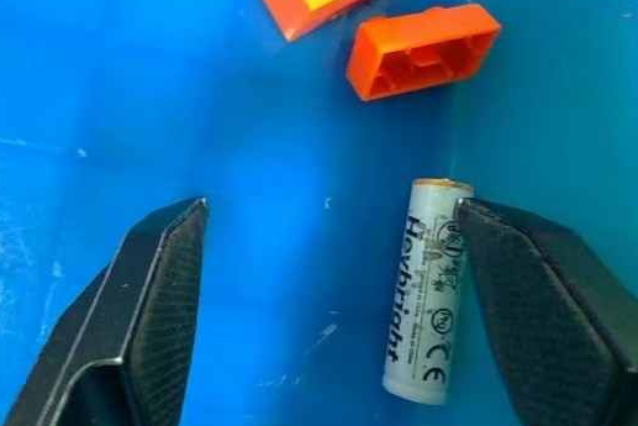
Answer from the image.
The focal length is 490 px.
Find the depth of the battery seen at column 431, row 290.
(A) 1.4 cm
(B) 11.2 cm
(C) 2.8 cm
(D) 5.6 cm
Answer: B
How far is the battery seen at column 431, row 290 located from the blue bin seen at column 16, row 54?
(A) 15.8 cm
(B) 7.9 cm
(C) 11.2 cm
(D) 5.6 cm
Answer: C
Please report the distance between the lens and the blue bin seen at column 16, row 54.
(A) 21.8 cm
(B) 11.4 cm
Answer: B
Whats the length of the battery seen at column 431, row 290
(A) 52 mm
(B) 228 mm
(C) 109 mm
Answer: A
